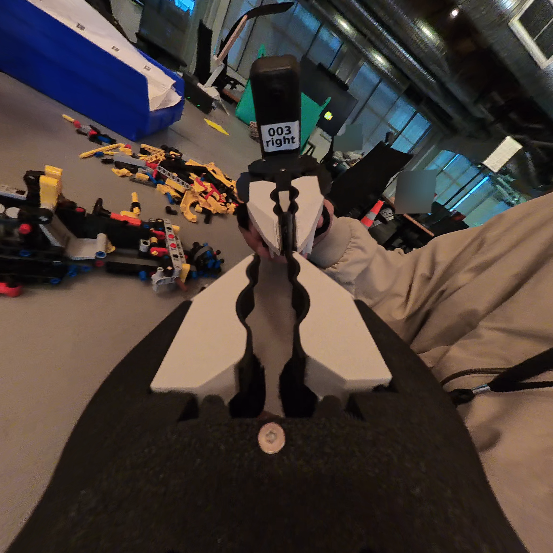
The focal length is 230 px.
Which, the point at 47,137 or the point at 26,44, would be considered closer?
the point at 47,137

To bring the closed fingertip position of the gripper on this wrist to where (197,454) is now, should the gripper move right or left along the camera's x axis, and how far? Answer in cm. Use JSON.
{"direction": "left", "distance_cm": 1.6}

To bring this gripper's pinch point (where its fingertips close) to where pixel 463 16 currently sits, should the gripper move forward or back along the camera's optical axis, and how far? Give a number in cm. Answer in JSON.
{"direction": "forward", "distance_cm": 303.4}

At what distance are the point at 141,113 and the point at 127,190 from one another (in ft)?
0.55

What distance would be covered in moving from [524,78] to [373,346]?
4.69m

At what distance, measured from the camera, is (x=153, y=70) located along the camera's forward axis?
465mm

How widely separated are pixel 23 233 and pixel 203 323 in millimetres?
156

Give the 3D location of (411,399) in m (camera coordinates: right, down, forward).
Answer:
(0.035, 0.032, 0.061)

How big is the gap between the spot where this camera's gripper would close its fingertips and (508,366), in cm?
28.4

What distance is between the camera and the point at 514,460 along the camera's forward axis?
18.1cm

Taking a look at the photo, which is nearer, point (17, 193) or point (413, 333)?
point (17, 193)

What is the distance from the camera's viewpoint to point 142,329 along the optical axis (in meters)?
0.18

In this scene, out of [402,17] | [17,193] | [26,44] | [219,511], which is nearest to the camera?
[219,511]

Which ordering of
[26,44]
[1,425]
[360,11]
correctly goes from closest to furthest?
[1,425] < [26,44] < [360,11]

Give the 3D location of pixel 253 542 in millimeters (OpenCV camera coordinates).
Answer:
(-4, 43, 37)

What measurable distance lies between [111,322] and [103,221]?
83 mm

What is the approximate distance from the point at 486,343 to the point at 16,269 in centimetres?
44.6

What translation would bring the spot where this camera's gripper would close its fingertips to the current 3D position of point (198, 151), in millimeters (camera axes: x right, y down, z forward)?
(-182, -277, 389)

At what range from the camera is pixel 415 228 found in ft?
10.54

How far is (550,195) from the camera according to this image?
0.980ft

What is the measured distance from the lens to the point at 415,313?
1.280 ft

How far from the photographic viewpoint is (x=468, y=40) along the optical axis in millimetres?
3439

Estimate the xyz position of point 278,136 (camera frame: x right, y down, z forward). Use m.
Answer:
(0.002, -0.147, 0.243)

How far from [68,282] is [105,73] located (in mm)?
350

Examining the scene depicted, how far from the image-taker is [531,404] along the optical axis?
8.09 inches

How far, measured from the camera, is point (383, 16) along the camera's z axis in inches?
147.20

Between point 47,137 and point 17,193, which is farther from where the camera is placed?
point 47,137
